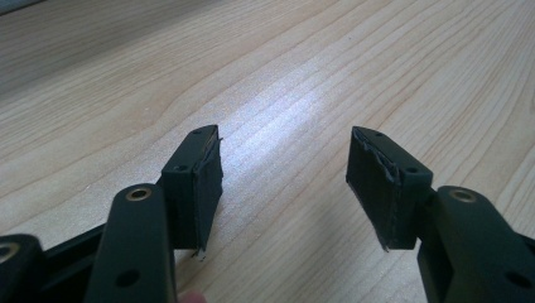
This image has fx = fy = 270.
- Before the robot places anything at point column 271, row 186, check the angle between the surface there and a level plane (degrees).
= 0
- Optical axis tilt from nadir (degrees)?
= 25
